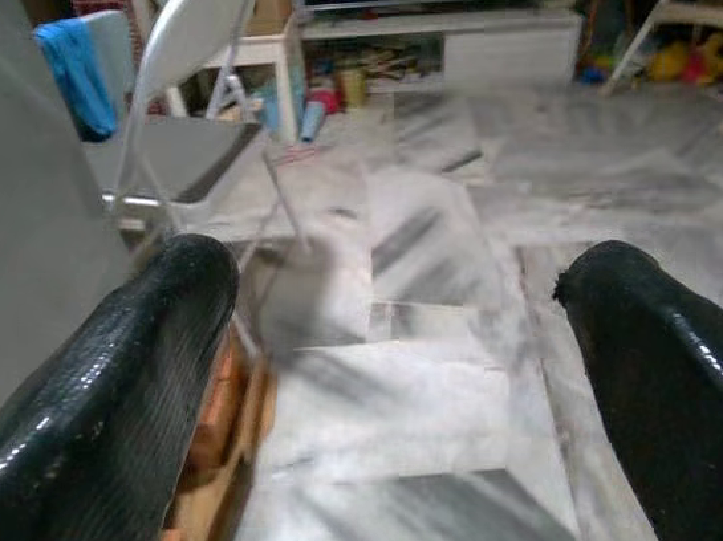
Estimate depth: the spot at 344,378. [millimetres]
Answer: approx. 1109 mm
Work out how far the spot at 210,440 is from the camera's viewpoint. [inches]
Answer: approx. 35.8 in
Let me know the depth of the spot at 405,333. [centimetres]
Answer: approx. 119.5 cm
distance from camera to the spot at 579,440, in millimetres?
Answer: approx. 963 mm
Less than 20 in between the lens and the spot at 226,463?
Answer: no
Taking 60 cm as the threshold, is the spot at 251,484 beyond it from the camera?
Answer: yes
